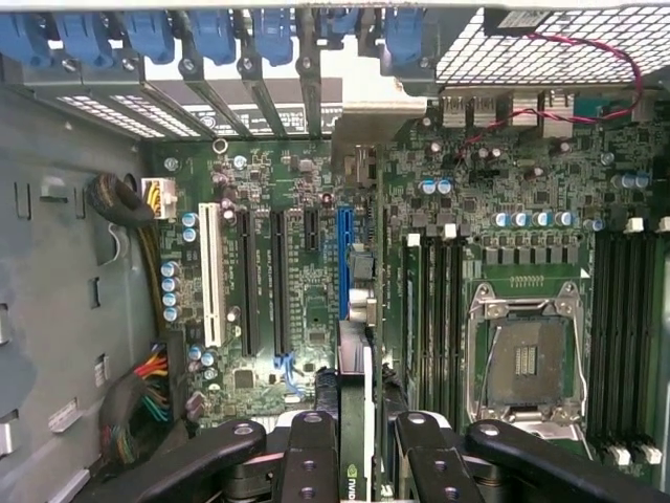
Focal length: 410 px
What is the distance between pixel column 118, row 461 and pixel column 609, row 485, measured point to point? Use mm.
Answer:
The Euclidean distance from pixel column 118, row 461 to pixel column 609, row 485 measures 200 millimeters.
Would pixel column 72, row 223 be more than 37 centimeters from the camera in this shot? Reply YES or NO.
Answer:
NO
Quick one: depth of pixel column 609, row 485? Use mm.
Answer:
The range from the camera to pixel column 609, row 485 is 77 millimeters.
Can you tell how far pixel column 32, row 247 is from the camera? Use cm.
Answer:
The estimated depth of pixel column 32, row 247 from the camera is 15.5 centimeters.
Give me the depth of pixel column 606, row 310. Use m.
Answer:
The z-distance from the camera to pixel column 606, row 310 is 0.264 meters.
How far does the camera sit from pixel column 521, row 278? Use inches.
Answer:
Along the camera's viewing axis, pixel column 521, row 278 is 10.3 inches out.
